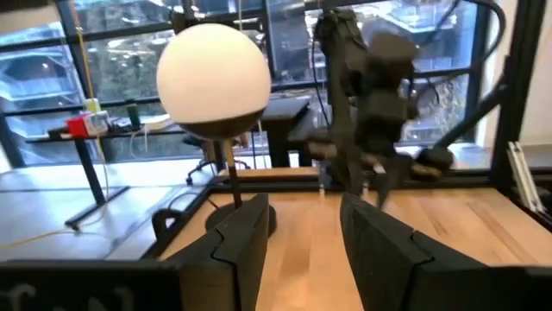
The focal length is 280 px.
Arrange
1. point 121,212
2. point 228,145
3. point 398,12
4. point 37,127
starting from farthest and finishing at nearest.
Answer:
point 37,127 > point 398,12 > point 121,212 > point 228,145

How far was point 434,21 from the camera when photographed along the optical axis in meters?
2.855

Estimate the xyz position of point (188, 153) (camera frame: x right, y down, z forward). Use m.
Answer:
(-1.145, -0.066, 3.549)

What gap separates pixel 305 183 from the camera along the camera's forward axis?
0.754 metres

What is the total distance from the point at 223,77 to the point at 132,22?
3.510 metres

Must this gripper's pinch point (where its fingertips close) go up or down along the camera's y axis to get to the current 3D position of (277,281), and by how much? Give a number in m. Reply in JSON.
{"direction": "down", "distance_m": 0.179}

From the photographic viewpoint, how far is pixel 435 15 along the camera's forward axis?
283.6 centimetres

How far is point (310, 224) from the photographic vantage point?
1.953 feet

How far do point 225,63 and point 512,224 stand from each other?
60.0 centimetres

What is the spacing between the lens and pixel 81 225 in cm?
238.4

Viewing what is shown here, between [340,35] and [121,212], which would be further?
[121,212]

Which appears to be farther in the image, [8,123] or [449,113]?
[8,123]

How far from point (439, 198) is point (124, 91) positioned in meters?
3.700

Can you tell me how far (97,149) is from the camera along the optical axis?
3.483m

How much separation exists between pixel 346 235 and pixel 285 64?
3132 mm

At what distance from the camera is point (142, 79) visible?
3.371m

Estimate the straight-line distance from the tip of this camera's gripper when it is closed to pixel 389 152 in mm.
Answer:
301

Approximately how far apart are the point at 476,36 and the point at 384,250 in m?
3.639

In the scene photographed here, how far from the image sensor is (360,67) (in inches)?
18.18

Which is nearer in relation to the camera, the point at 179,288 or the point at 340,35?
the point at 179,288

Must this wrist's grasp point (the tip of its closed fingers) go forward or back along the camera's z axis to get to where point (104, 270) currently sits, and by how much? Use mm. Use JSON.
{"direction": "back", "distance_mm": 74}

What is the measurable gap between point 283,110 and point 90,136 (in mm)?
1705

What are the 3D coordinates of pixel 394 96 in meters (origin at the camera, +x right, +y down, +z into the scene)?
(0.148, -0.079, 0.356)

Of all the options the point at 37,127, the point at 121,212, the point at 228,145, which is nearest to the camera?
the point at 228,145

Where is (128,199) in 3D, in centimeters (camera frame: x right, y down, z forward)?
(-150.2, 41.3, 277.3)

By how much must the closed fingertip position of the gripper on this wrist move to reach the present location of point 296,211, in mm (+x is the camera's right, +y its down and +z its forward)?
(31, 103, 542)

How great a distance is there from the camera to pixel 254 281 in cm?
8.2
